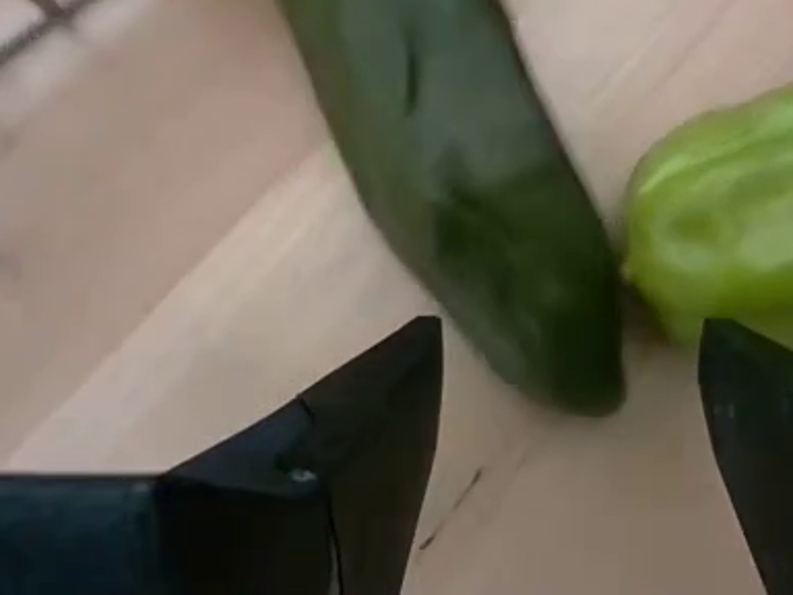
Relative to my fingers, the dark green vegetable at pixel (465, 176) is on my left.
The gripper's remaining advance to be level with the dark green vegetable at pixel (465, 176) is 20 mm.
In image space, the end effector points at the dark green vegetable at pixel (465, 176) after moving up.
